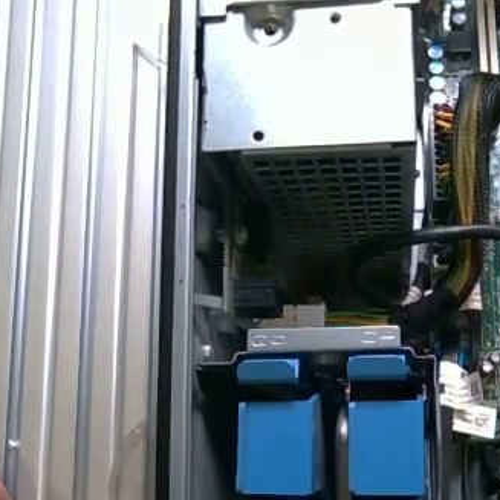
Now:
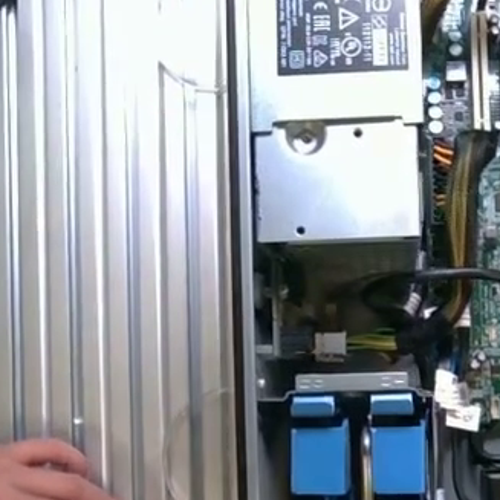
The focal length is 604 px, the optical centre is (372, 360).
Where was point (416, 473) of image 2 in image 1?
[412, 468]
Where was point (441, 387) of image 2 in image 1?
[446, 381]
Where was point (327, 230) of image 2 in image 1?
[293, 135]
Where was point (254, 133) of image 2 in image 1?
[203, 19]
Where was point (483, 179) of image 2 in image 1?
[494, 157]
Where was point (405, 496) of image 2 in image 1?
[397, 499]
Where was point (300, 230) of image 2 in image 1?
[257, 135]
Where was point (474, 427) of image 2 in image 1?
[489, 435]
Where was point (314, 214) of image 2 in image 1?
[276, 117]
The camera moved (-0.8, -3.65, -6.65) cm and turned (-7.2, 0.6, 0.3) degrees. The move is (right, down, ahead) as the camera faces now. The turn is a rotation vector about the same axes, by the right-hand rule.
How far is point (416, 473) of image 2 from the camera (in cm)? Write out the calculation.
In image 1: (412, 468)
Lens distortion: small
With the camera's turn undone = (412, 468) rotated by (7.2, -0.6, -0.3) degrees = (405, 391)
Shift in y = 391 − 473 = -82 px
Pixels from centre = 391 − 360 = 31 px
Depth = (focal length × move down − pixels from centre × move ahead) / shift = (604 × (-3.65) − 31 × (-6.65)) / (-82) = (-2204.6 − (-206.15)) / (-82) = -1998.45 / (-82) = 24.4 cm
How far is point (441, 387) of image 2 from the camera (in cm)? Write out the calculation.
In image 1: (446, 381)
Lens distortion: small
With the camera's turn undone = (446, 381) rotated by (7.2, -0.6, -0.3) degrees = (440, 305)
Shift in y = 305 − 387 = -82 px
Pixels from centre = 305 − 360 = -55 px
Depth = (focal length × move down − pixels from centre × move ahead) / shift = (604 × (-3.65) − (-55) × (-6.65)) / (-82) = (-2204.6 − 365.75) / (-82) = -2570.35 / (-82) = 31.3 cm
